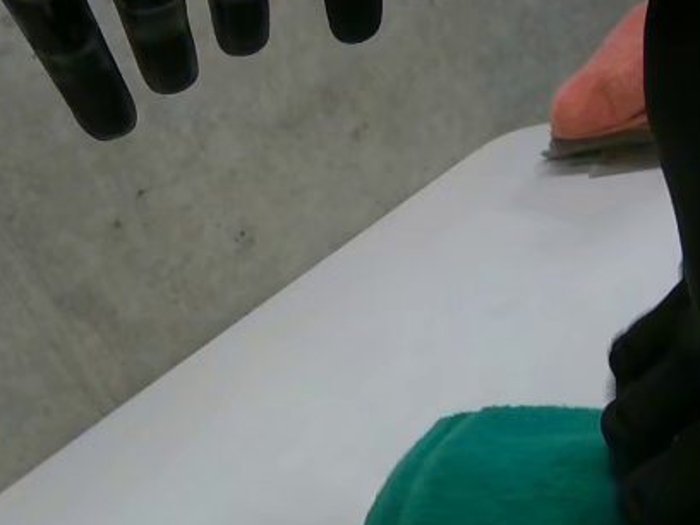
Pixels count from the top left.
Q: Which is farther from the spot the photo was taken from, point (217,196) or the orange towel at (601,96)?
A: point (217,196)
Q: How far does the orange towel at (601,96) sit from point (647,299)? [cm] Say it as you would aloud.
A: twenty-eight centimetres
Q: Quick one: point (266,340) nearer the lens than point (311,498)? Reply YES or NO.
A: NO
